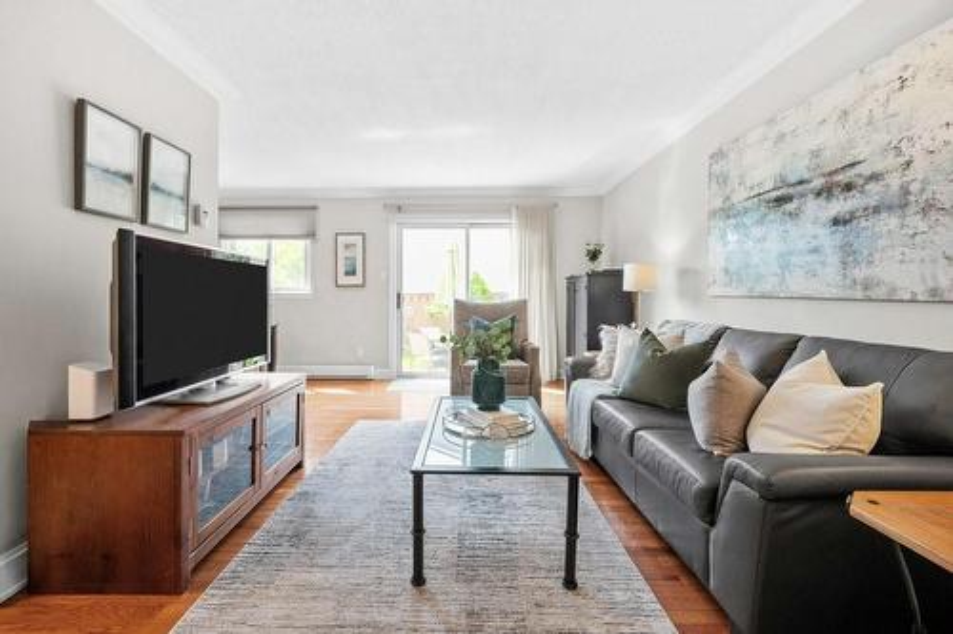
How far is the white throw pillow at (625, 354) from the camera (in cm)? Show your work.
Edges: (628, 327), (619, 390)
True size ≈ 40.5 cm
Apparent size = √((628 − 619)² + (390 − 327)²) = 64 px
Focal length ≈ 510 px
Depth = focal length × true size / apparent size = 510 × 40.5 / 64 = 322.7 cm
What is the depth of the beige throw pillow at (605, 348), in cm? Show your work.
Edges: (611, 325), (599, 379)
True size ≈ 37.9 cm
Apparent size = √((611 − 599)² + (379 − 325)²) = 55 px
Depth = focal length × true size / apparent size = 510 × 37.9 / 55 = 351.4 cm
